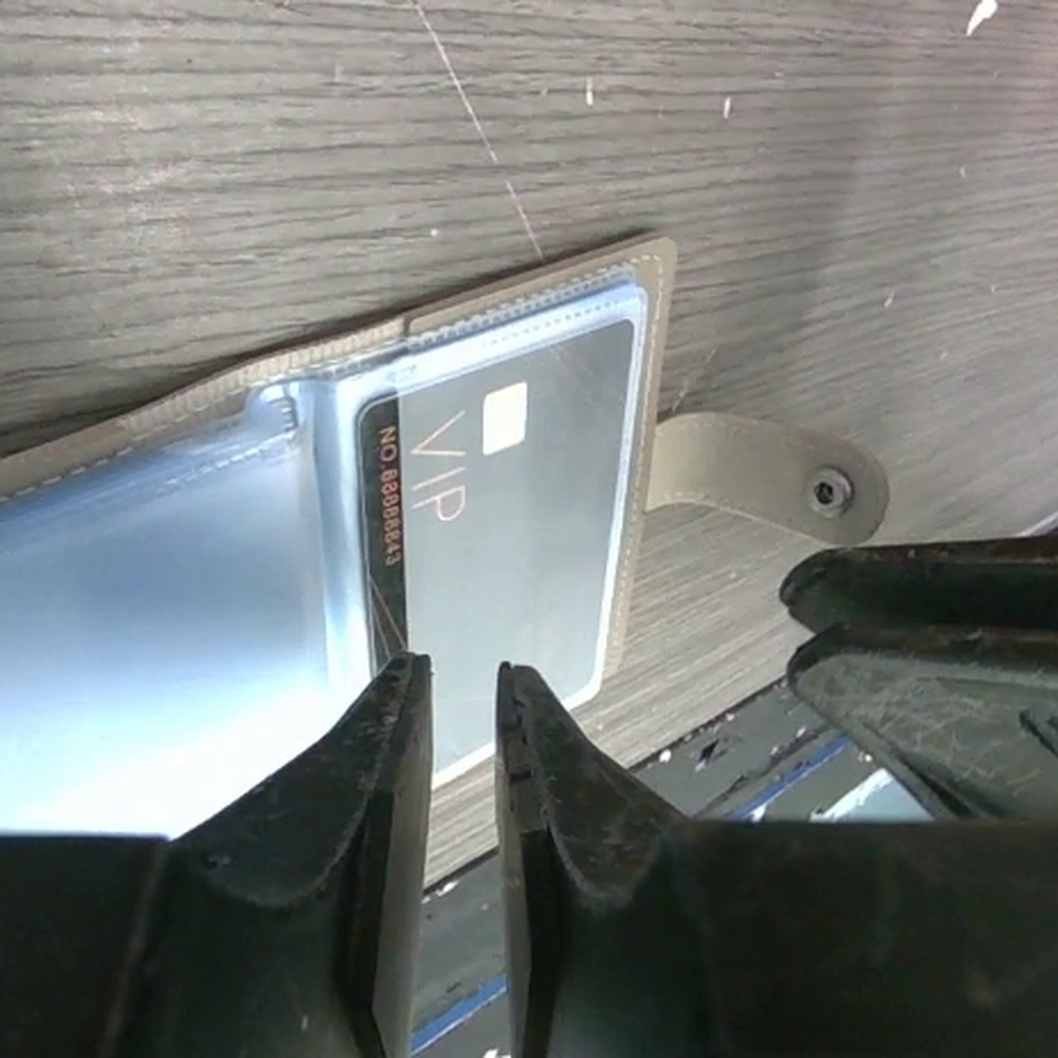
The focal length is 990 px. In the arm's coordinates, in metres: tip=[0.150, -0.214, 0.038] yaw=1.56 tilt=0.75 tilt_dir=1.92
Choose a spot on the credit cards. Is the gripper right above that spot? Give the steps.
Credit cards: pixel (523, 502)
Going straight down, the gripper lands at: (384, 613)
Gap right in the image ≈ 0.030 m
Gap up in the image ≈ 0.009 m
Image right, in the arm's axes = (cos(yaw), sin(yaw)) = (cos(1.56), sin(1.56)) = (0.011, 1.000)
Image up, in the arm's axes = (-sin(yaw), cos(yaw)) = (-1.000, 0.011)
Move = gap right · image right + gap up · image up = 0.030 · (0.011, 1.000) + 0.009 · (-1.000, 0.011) = (-0.009, 0.030) m
Goal = tip + move = (0.150, -0.214) + (-0.009, 0.030) = (0.141, -0.184) m
Length of the move = √((-0.009)² + 0.030²) = 0.031 m
Lined up (within 0.02 m)? 0.031 ≥ 0.02, so no
